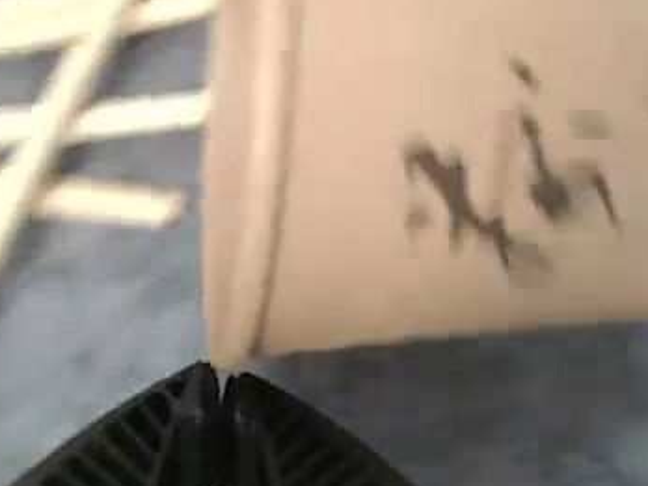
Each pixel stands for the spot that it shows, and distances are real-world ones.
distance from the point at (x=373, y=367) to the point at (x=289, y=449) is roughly 4.1 centimetres
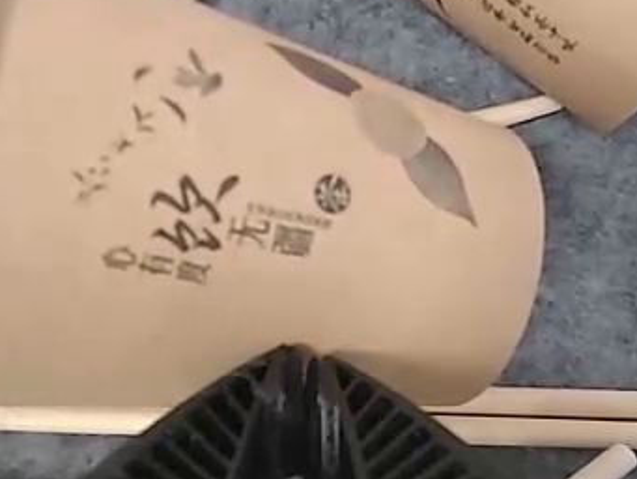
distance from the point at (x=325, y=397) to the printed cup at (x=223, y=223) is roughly 2.7 centimetres
